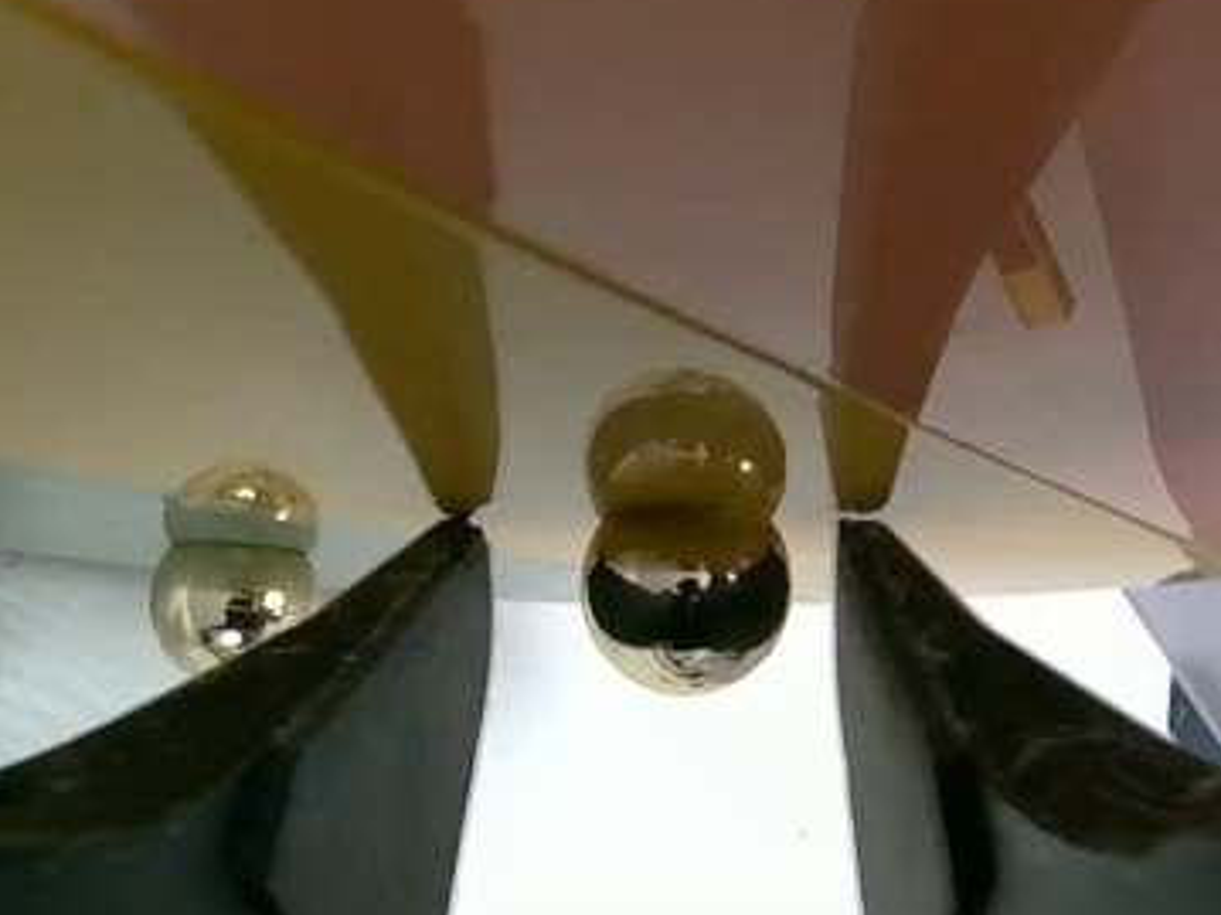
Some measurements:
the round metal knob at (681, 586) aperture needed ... 0.02 m
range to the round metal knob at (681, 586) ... 0.14 m
